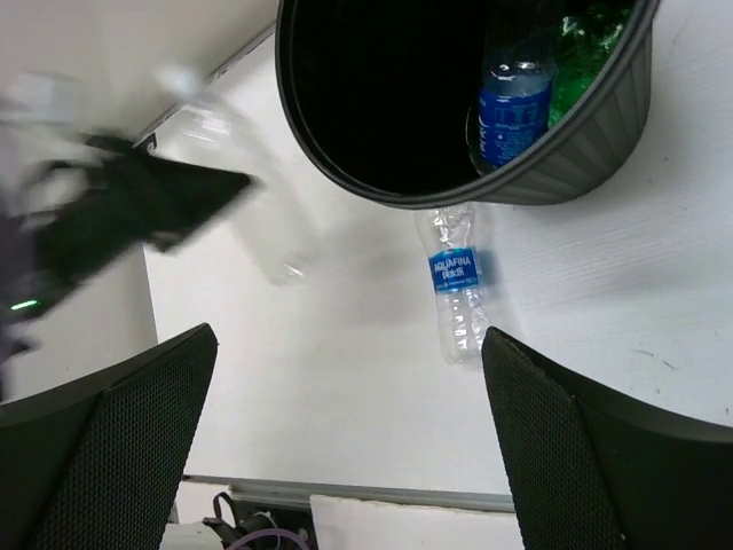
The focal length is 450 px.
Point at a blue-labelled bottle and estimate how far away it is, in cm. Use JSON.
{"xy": [518, 73], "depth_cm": 36.8}
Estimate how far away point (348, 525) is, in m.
0.648
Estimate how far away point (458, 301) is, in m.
0.522
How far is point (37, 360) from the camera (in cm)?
80.0
